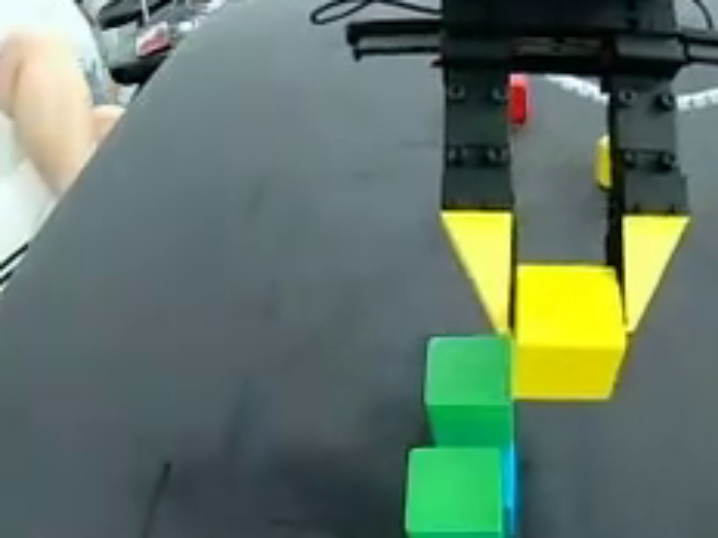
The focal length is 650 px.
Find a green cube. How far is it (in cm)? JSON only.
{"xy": [456, 499], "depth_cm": 20.1}
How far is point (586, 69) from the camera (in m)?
0.205
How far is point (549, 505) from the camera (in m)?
0.259
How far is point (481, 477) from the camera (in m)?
0.205
